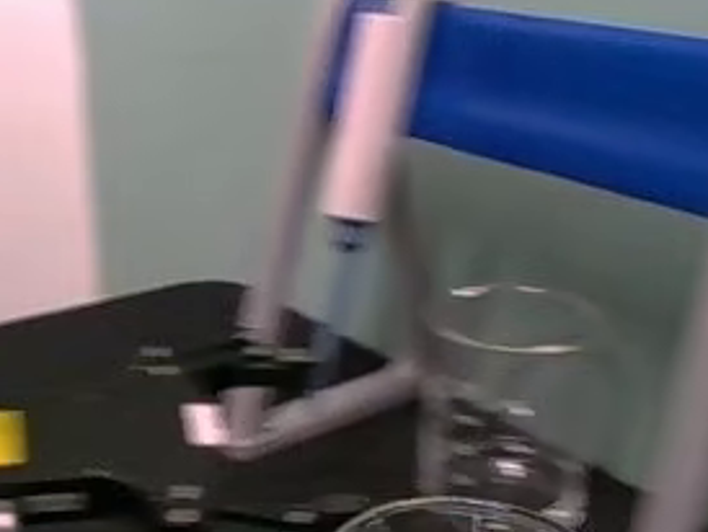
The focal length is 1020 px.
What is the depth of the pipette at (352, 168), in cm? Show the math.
Physical size: about 3.4 cm
Opposite edges: (325, 163), (389, 175)
Size in the image = sqrt((389 - 325)^2 + (175 - 163)^2) = 65 px
Depth = focal length * physical size / size in the image = 1020 * 3.4 / 65 = 53.4 cm
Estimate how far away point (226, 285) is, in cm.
85.7
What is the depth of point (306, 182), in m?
0.56
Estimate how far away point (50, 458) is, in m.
0.35
